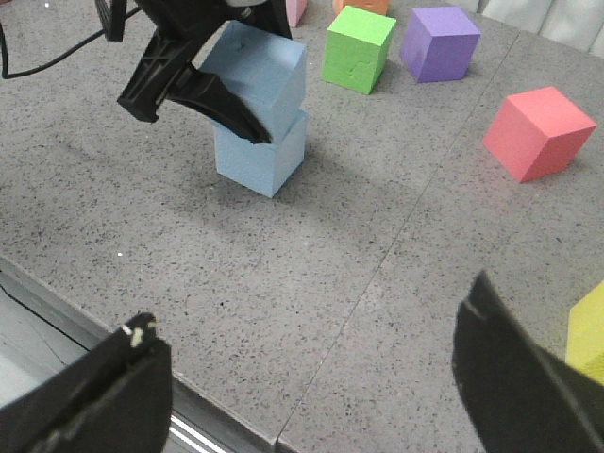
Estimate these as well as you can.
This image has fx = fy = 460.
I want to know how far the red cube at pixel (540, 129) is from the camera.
42.1 centimetres

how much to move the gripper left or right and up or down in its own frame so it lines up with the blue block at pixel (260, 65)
3.2 centimetres to the left and 5.4 centimetres up

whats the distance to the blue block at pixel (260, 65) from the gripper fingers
25.8 centimetres

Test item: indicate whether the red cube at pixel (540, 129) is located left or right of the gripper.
right

